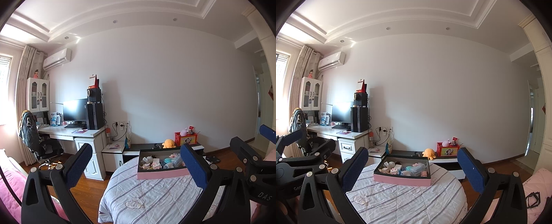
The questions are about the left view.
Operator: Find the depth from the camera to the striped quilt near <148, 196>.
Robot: Approximately 0.314 m.
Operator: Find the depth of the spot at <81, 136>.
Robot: Approximately 1.176 m.
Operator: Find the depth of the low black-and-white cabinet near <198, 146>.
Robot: Approximately 1.317 m.
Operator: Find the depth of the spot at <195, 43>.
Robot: Approximately 1.488 m.
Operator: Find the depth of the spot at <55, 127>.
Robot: Approximately 1.575 m.
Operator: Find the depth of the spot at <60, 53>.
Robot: Approximately 1.514 m.
